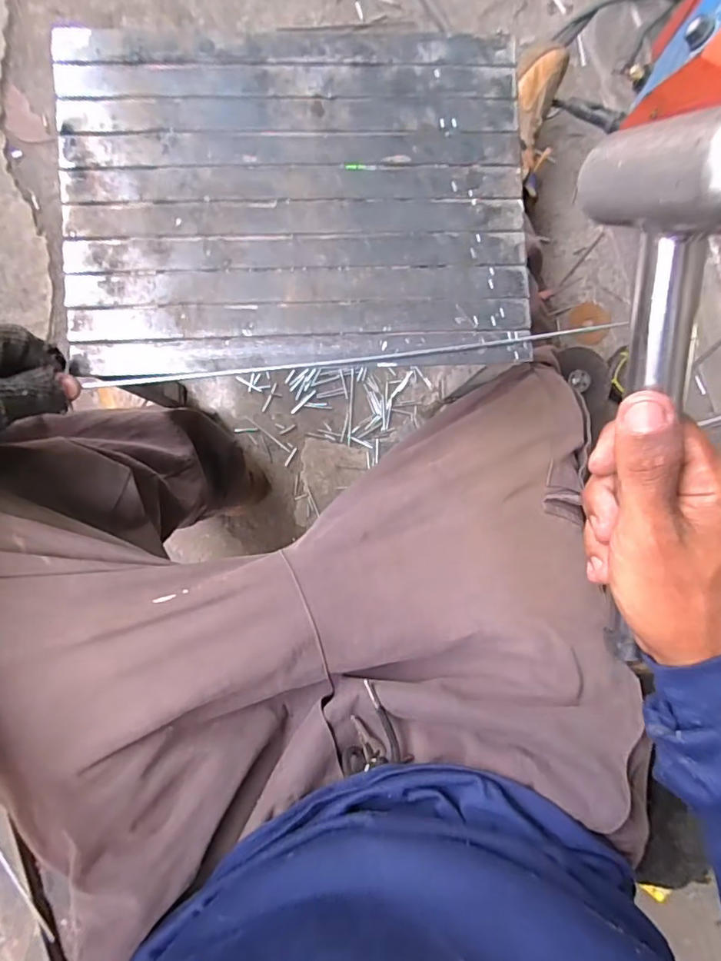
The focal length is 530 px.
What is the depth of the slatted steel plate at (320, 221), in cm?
39.9
